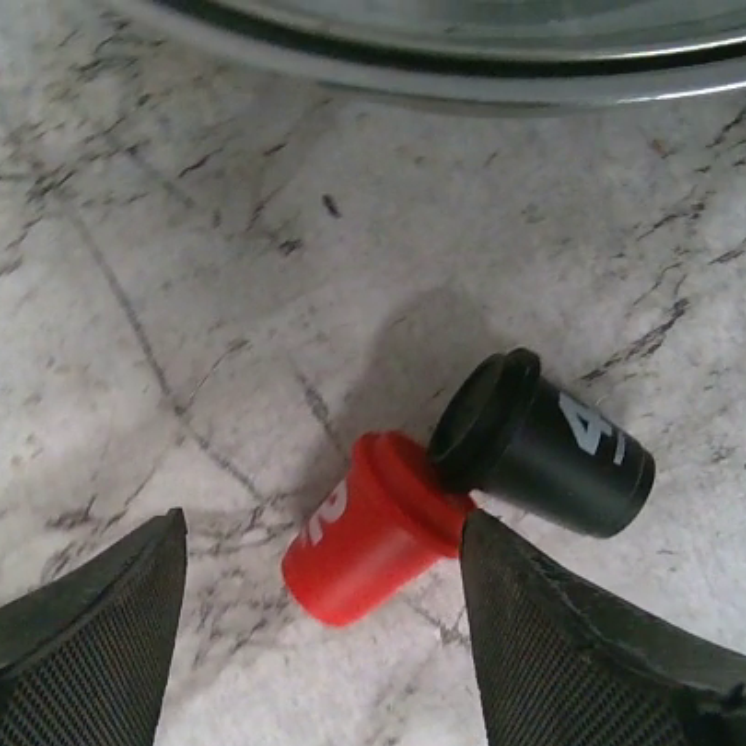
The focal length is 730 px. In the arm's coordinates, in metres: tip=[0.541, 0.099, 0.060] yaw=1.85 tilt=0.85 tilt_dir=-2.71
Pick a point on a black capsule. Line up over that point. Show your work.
Black capsule: at (551, 448)
Going straight down, the gripper lands at: (323, 521)
Error right in the image ≈ 0.051 m
Error up in the image ≈ 0.017 m
Image right, in the arm's axes = (cos(yaw), sin(yaw)) = (cos(1.85), sin(1.85)) = (-0.276, 0.961)
Image up, in the arm's axes = (-sin(yaw), cos(yaw)) = (-0.961, -0.276)
Move = error right × image right + error up × image up = 0.051 × (-0.276, 0.961) + 0.017 × (-0.961, -0.276) = (-0.030, 0.044) m
Target = tip + move = (0.541, 0.099) + (-0.030, 0.044) = (0.511, 0.143) m
Distance to move = √((-0.030)² + 0.044²) = 0.053 m
Already lined up (within 0.02 m)? 0.053 ≥ 0.02, so no
